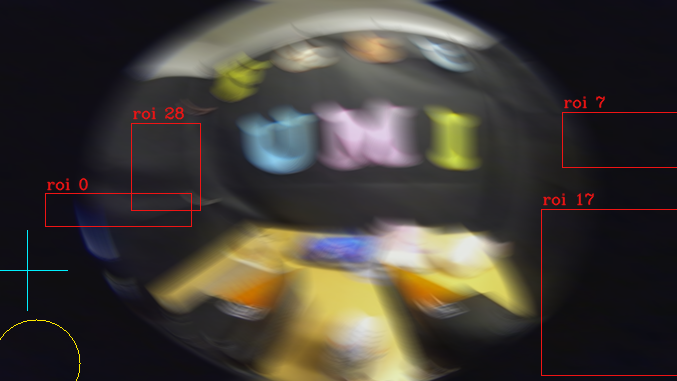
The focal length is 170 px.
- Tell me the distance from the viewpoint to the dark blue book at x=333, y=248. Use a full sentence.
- The dark blue book at x=333, y=248 appears at a camera distance of 22.5 inches.
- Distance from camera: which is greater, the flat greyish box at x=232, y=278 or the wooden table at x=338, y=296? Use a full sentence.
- When the flat greyish box at x=232, y=278 and the wooden table at x=338, y=296 are compared by camera distance, the farther is the wooden table.
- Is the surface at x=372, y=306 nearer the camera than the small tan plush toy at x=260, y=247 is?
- Yes.
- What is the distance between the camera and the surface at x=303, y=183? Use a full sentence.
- The camera sees the surface at x=303, y=183 at a depth of 33.3 inches.
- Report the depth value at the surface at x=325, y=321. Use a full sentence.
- The distance between the camera and the surface at x=325, y=321 comes out to 12.5 inches.
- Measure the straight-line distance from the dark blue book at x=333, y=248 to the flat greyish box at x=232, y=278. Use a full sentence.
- The vector from the dark blue book at x=333, y=248 to the flat greyish box at x=232, y=278 has a length of 14.0 inches.
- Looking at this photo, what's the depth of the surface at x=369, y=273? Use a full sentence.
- Looking through the camera, the surface at x=369, y=273 is about 18.2 inches away.
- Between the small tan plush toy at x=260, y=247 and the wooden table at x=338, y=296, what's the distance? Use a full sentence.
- The small tan plush toy at x=260, y=247 and the wooden table at x=338, y=296 sit about 15.1 inches from each other.
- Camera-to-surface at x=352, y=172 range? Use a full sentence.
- From where the picture was taken, the surface at x=352, y=172 is about 31.1 inches away.
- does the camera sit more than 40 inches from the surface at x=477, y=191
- No.
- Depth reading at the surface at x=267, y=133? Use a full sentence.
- Along the camera's viewing axis, the surface at x=267, y=133 is 31.4 inches out.
